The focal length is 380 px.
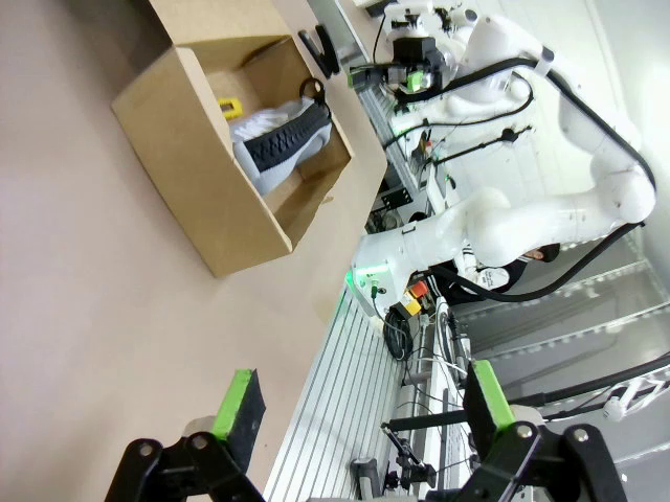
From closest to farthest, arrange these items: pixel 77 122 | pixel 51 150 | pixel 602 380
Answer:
pixel 51 150 < pixel 77 122 < pixel 602 380

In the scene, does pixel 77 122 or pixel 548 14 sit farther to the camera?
pixel 548 14

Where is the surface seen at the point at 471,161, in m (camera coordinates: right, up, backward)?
(1.267, 0.889, -3.317)

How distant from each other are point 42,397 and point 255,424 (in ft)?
0.522

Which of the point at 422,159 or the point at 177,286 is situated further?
the point at 422,159

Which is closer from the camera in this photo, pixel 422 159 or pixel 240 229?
pixel 240 229

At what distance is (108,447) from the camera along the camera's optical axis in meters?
0.196

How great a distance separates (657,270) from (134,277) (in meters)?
3.963

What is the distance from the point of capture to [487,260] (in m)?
0.727

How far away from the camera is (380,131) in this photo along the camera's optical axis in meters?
1.672

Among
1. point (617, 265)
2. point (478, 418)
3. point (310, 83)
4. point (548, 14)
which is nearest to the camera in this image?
point (478, 418)

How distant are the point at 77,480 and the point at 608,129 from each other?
2.670 ft

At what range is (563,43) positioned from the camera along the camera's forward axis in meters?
2.420

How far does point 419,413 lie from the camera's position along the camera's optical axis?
0.874m

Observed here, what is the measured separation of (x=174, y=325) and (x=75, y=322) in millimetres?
86

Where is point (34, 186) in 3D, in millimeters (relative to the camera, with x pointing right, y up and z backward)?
(-207, 48, -199)

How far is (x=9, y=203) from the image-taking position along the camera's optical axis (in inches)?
7.09

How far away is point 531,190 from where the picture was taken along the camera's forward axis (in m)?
3.367

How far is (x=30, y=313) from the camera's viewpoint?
180mm

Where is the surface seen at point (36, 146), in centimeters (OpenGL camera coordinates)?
(-21.5, 7.9, -20.3)

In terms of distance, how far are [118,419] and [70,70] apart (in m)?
0.280

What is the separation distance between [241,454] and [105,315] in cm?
18.4

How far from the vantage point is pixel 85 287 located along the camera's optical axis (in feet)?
0.724
